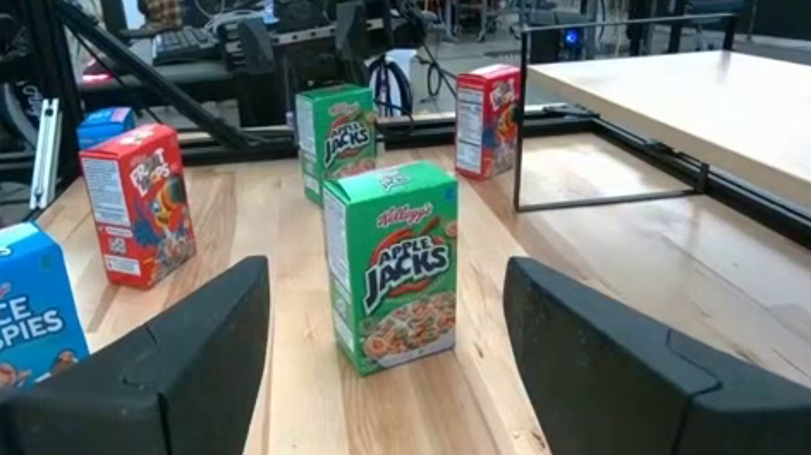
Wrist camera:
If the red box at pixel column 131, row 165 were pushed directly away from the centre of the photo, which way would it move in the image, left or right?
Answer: left
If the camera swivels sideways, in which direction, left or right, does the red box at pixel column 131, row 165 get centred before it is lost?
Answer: left
